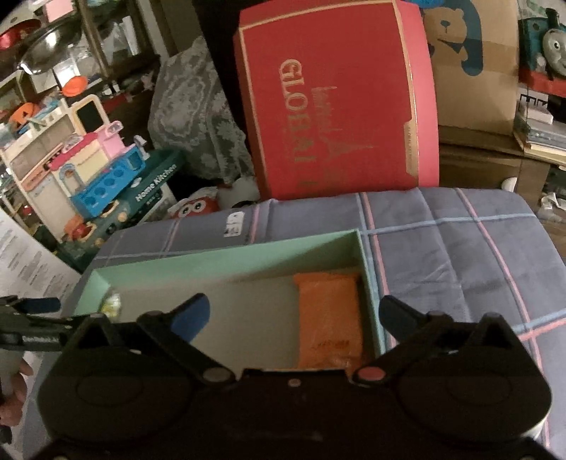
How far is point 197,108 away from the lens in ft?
2.50

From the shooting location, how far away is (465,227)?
11.26 inches

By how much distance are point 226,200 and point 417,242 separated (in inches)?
23.91

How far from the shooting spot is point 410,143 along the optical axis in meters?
0.38

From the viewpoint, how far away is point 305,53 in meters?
0.35

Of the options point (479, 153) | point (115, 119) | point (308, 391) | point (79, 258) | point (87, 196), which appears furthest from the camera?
point (115, 119)

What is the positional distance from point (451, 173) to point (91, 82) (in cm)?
123.0

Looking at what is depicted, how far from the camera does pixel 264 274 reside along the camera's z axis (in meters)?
0.29

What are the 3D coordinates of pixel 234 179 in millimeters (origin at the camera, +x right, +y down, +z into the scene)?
(-205, -188, 885)

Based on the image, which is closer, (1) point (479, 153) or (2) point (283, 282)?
(2) point (283, 282)

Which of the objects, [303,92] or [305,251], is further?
[303,92]

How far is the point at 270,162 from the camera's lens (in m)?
0.47

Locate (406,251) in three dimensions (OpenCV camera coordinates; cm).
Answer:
(13.1, 2.0, 28.6)

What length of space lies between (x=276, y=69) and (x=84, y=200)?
0.66 meters

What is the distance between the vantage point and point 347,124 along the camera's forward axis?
0.39 meters

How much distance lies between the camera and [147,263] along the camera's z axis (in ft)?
0.96

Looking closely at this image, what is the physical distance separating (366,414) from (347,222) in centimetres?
30.9

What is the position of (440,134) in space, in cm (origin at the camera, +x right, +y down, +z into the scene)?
(28.8, -19.4, 43.1)

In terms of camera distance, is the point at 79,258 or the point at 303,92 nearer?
the point at 303,92

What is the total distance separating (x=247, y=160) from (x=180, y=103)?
36.1cm

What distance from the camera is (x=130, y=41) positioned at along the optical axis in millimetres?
773

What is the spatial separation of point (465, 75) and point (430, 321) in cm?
49.0

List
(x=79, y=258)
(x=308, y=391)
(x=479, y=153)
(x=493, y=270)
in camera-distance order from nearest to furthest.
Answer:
(x=308, y=391)
(x=493, y=270)
(x=479, y=153)
(x=79, y=258)
